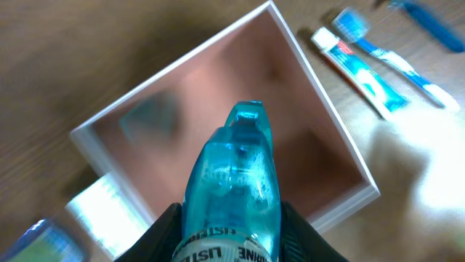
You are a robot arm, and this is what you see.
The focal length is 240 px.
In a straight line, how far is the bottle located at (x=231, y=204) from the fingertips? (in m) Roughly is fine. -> 0.02 m
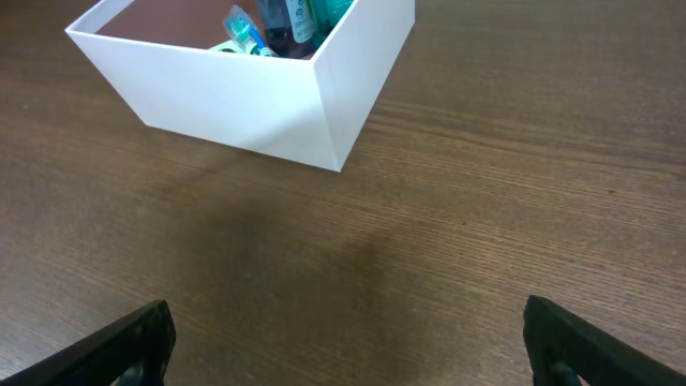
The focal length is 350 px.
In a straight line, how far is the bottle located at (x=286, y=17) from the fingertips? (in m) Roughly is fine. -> 0.27 m
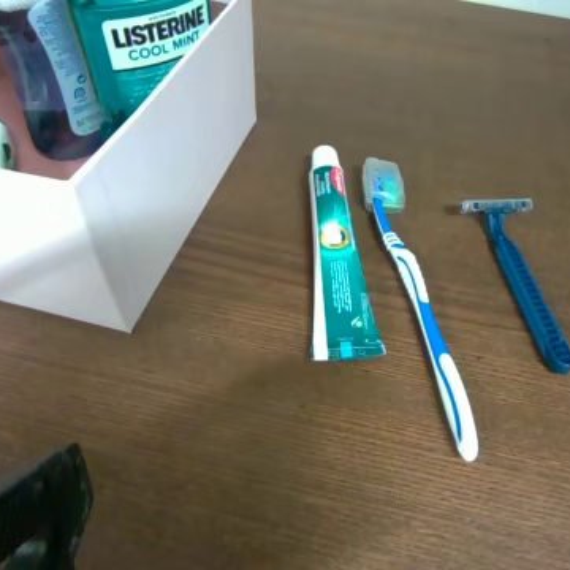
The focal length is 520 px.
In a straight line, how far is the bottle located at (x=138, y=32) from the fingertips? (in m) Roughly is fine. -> 0.24 m
